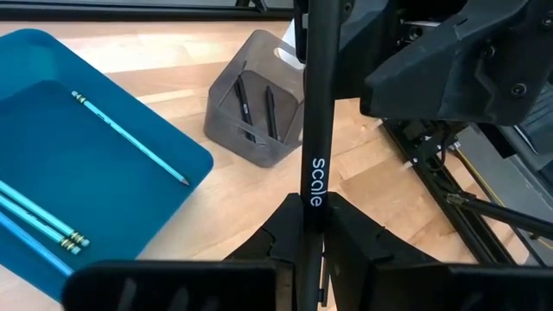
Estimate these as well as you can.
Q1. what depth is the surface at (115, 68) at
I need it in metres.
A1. Approx. 0.402 m.

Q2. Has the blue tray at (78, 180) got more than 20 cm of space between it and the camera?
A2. Yep.

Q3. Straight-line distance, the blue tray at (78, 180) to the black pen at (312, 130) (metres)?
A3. Approx. 0.329 m.

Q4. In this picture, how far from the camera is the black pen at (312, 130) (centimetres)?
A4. Approx. 9.1 cm.

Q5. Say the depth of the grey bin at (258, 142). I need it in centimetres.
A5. Approx. 37.6 cm.

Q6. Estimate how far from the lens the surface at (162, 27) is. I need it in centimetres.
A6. Approx. 47.5 cm.

